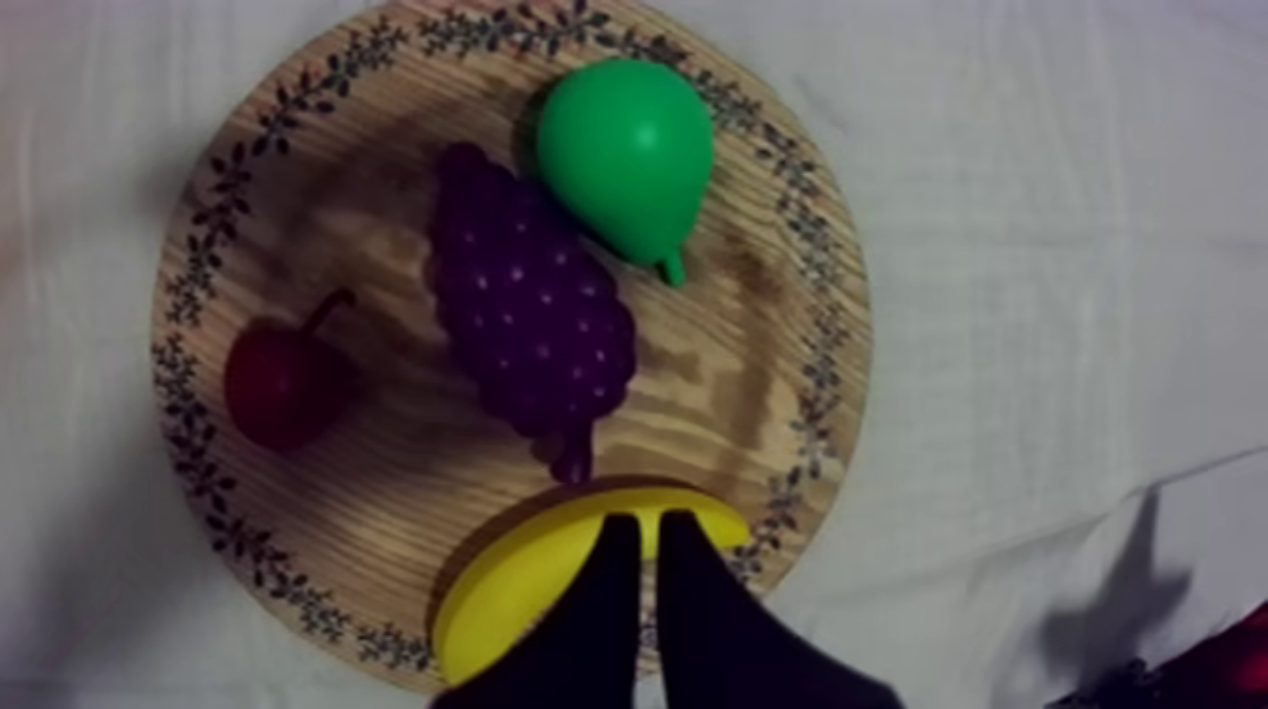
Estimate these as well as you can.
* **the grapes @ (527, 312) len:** 11.1 cm
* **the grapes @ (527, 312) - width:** 6.5 cm
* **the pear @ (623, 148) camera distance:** 24.6 cm
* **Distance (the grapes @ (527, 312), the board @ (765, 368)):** 12.4 cm
